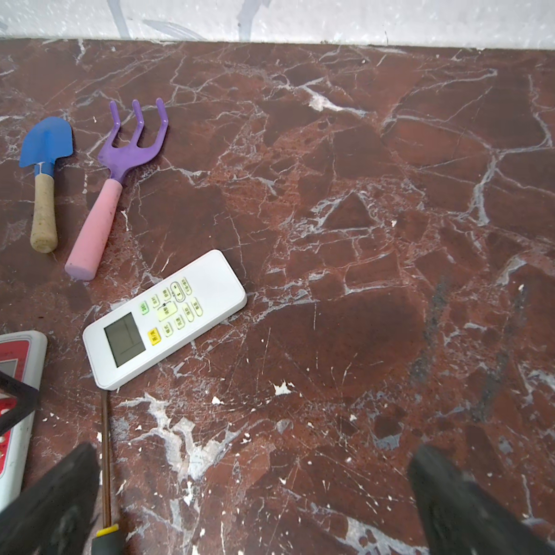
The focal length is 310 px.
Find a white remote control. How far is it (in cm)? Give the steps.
Location: (174, 313)
Endpoints: (90, 364), (234, 273)
Span in the image = sqrt((234 - 90)^2 + (364 - 273)^2) = 170 px
Actual span ≈ 13.0 cm
Distance from the camera = focal length * actual span / span in the image = 310 * 13.0 / 170 = 23.7 cm
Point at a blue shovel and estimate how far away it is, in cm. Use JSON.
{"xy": [47, 143], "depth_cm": 37.7}
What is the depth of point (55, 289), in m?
0.299
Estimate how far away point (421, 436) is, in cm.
20.7
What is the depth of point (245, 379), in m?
0.239
